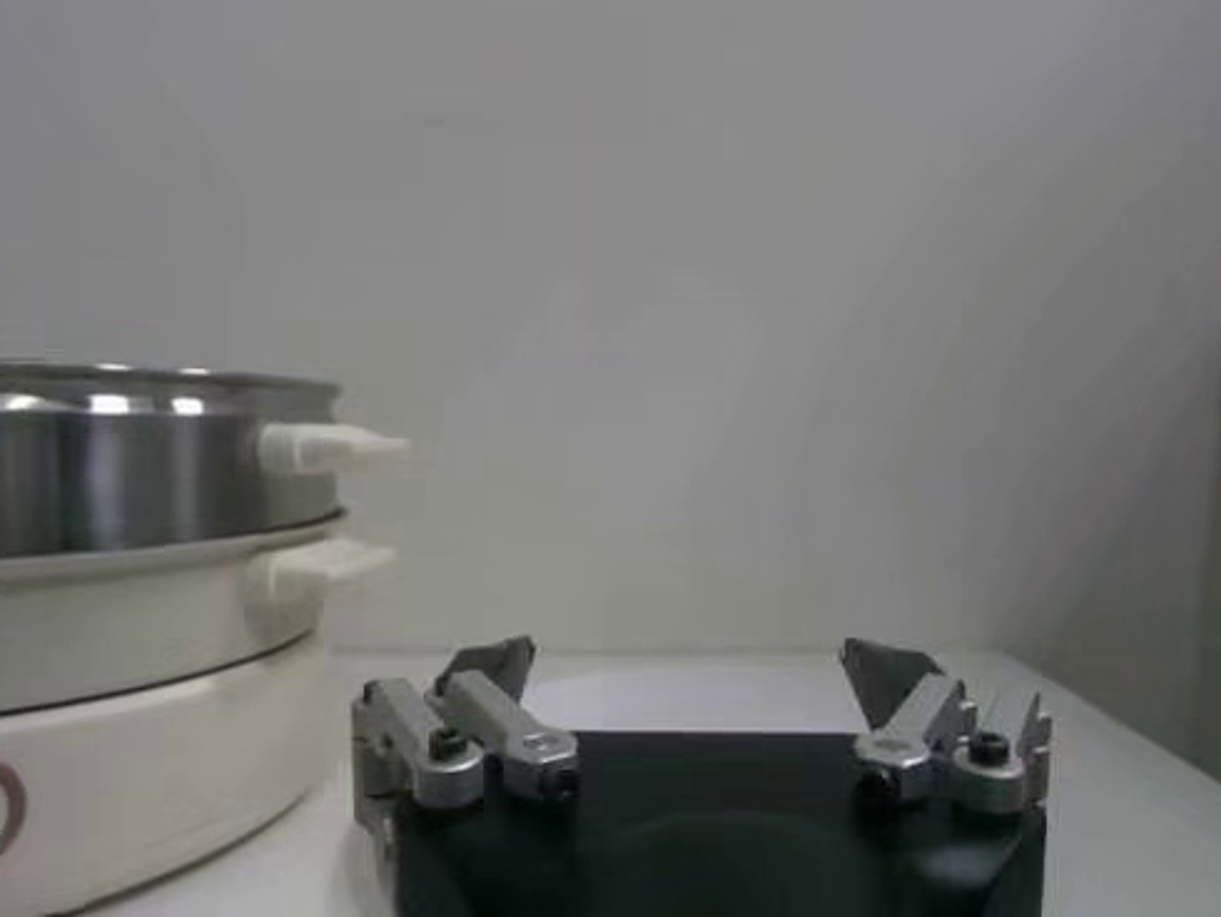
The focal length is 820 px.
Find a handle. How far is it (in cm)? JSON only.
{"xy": [297, 447], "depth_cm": 37.5}
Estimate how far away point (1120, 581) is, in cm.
73.6
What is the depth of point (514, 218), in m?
0.709
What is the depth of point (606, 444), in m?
0.720
